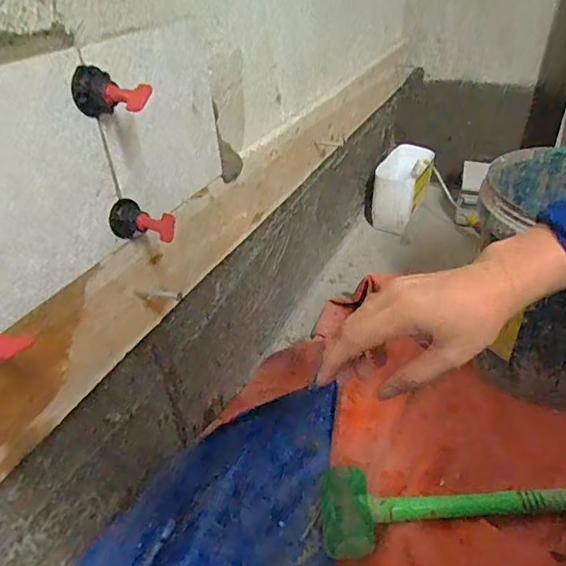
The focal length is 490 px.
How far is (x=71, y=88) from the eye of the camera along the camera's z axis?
1.189 ft

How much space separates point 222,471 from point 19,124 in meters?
0.48

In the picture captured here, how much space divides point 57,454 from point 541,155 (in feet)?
2.66

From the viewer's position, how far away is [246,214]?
0.63 metres

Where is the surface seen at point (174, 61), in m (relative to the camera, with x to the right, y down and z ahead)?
(-0.095, -0.198, 0.462)

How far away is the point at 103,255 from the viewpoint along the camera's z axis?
419mm

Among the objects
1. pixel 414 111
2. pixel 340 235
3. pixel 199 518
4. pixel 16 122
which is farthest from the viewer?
pixel 414 111

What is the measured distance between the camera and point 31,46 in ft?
1.14

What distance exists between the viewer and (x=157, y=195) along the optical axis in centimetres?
46.2

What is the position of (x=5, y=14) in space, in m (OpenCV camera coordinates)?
(-0.169, -0.164, 0.330)

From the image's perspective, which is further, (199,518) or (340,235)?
(340,235)

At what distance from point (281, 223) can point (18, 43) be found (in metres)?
0.50

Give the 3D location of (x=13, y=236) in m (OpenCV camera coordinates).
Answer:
(-0.174, -0.029, 0.344)

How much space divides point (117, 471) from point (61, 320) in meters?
0.22

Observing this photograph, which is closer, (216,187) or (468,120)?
(216,187)

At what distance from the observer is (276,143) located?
0.68m

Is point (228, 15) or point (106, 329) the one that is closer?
point (106, 329)

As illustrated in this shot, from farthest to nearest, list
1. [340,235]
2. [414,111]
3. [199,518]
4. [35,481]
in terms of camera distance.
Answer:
[414,111]
[340,235]
[199,518]
[35,481]

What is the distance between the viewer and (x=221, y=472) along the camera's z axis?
650 millimetres

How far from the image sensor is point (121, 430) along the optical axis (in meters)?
0.53

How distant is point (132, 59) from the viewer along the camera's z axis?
1.334 ft

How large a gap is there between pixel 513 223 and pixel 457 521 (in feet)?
1.28

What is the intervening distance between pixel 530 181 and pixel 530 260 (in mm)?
586
